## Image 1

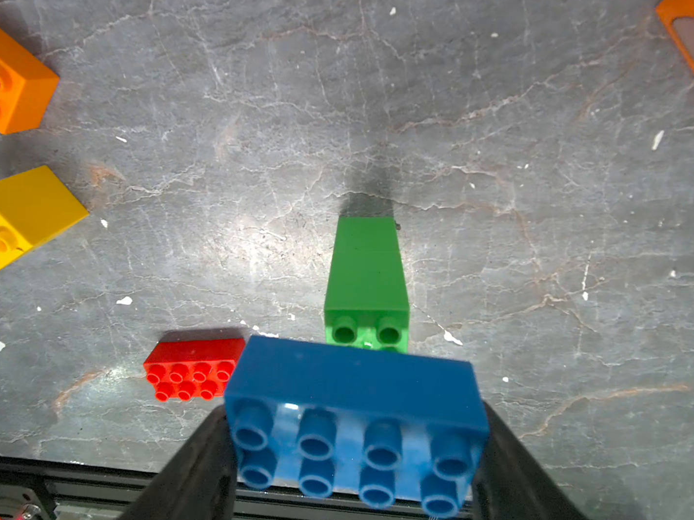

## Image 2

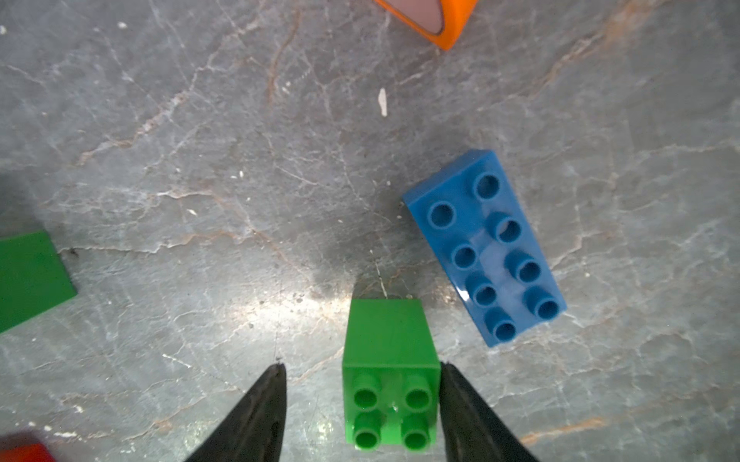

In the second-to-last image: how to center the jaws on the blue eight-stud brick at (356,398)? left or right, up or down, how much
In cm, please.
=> Right: 0.1 cm / up: 2.0 cm.
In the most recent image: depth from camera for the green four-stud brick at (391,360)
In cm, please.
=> 8.7 cm.
